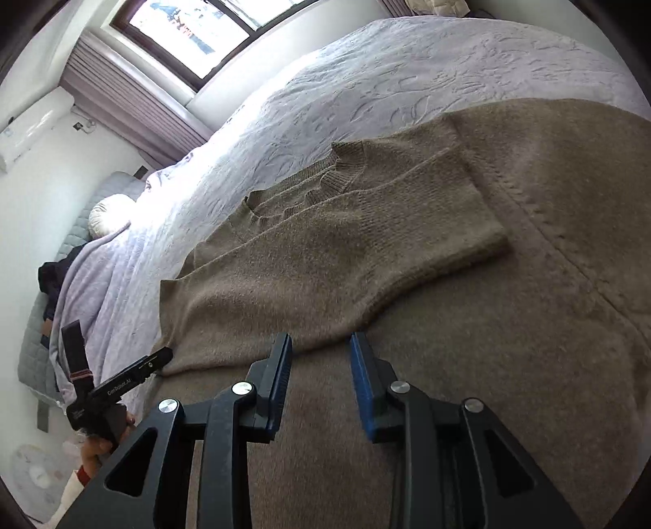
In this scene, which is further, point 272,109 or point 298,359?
point 272,109

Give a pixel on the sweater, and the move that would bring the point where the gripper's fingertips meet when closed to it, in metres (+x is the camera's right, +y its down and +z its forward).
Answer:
(334, 252), offset (0.008, -0.051, 0.024)

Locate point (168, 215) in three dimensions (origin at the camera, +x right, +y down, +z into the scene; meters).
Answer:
(-0.510, -0.206, 0.718)

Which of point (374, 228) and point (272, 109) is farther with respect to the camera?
point (272, 109)

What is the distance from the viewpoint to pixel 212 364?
0.564ft

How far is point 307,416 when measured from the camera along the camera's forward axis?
4.03 inches

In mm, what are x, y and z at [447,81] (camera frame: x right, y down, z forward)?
(120, -184, 158)

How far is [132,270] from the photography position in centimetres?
78.7

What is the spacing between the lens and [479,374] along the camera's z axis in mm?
67

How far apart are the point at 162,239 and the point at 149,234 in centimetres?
34.2

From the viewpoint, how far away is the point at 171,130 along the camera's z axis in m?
1.469

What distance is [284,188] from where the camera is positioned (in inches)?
9.62

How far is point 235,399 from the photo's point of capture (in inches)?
2.70

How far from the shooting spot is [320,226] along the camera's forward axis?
175 mm

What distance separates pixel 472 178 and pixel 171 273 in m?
0.457

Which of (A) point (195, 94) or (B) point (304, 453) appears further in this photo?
(A) point (195, 94)

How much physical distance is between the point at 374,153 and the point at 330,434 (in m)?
0.186

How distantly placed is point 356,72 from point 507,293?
0.423 m

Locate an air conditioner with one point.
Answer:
(33, 126)
